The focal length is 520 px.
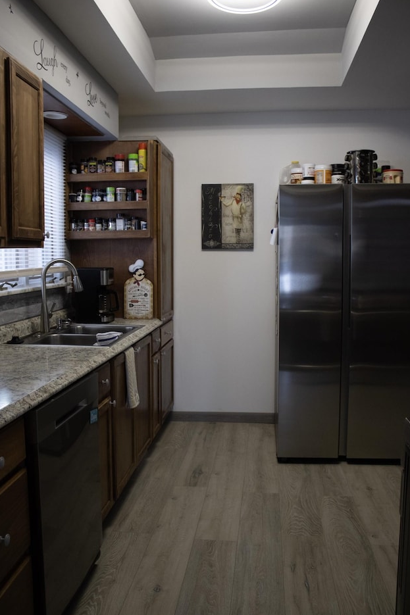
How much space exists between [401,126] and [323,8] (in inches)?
55.8

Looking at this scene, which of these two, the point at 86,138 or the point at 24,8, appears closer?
the point at 24,8

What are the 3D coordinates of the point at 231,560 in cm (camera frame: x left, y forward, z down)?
(-12, 233, 114)

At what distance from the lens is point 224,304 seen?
4273 millimetres

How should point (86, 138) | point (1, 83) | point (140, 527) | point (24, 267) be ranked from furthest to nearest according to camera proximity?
point (86, 138) > point (24, 267) > point (140, 527) > point (1, 83)

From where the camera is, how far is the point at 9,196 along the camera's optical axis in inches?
82.5

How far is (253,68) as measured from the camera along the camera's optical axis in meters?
3.56

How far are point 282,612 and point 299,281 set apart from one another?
6.41 ft

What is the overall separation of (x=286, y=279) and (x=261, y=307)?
0.88 m

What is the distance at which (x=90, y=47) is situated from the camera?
2.80 metres

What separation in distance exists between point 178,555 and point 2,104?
206 cm

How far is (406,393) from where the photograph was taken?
3415 millimetres

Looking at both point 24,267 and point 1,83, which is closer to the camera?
point 1,83

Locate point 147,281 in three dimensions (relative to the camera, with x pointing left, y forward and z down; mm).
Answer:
(418, 3781, -192)

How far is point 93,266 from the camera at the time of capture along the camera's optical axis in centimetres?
389

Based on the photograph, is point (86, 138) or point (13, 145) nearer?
point (13, 145)

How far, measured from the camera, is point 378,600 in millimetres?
2037

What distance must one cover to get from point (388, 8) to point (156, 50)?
1673mm

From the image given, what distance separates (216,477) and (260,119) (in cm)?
275

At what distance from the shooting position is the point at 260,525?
2.65 m

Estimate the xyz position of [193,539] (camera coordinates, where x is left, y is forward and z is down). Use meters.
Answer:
(0.05, 2.51, 1.13)

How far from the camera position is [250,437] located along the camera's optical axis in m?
3.94

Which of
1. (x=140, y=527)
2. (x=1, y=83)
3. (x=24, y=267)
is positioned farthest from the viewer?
(x=24, y=267)
